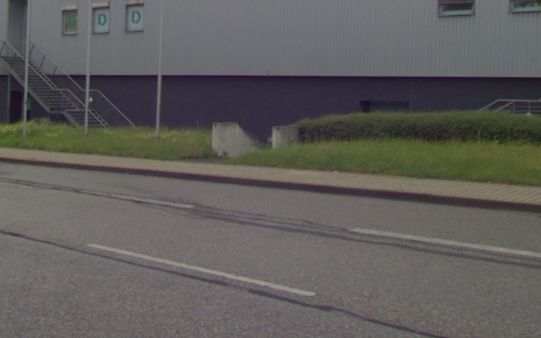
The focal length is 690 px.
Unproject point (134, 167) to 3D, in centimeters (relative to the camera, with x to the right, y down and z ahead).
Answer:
(-353, -3, 1762)

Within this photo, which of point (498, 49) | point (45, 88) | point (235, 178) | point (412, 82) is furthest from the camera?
point (45, 88)

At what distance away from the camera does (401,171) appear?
15517mm

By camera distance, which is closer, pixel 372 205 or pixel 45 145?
pixel 372 205

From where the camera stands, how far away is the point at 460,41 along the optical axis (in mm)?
26383

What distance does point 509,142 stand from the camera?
700 inches

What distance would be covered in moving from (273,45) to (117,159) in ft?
42.6

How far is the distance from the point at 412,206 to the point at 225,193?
3.60 metres

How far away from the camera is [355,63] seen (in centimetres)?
2877

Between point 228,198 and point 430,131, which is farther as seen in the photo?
point 430,131

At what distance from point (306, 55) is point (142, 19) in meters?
10.3

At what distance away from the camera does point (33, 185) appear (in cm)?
1432

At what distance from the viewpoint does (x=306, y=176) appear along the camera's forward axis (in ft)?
51.6

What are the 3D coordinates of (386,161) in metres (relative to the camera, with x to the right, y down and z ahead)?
(2.66, -0.21, 16.19)

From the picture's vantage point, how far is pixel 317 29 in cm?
2962

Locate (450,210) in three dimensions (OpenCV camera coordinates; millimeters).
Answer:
(2903, 633, 11554)

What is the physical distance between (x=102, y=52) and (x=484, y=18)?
2069 cm

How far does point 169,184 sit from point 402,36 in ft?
51.6

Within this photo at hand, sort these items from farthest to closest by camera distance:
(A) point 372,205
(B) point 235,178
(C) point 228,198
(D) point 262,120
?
(D) point 262,120, (B) point 235,178, (C) point 228,198, (A) point 372,205

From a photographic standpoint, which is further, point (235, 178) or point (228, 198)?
point (235, 178)

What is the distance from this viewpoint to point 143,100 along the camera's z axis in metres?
35.9

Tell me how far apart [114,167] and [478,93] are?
49.3 feet

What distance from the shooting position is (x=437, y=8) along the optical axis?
2675 cm
